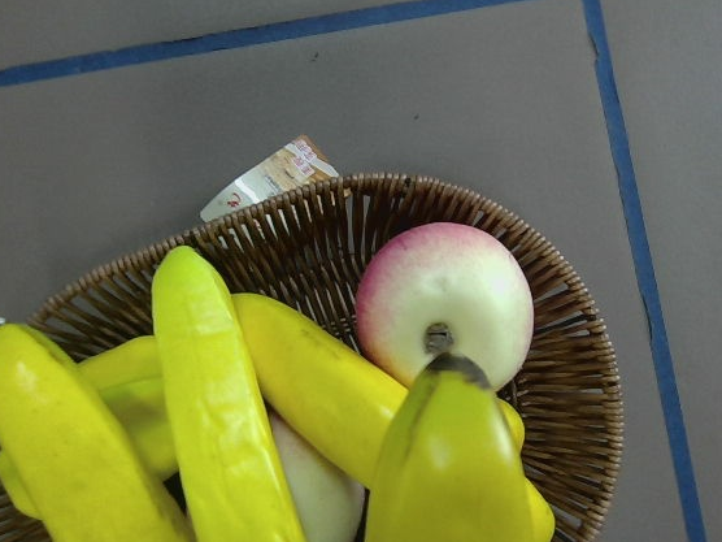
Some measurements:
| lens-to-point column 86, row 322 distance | 30 cm |
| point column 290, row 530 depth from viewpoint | 21 cm |
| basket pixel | column 353, row 208 |
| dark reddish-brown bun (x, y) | No dark reddish-brown bun in this image |
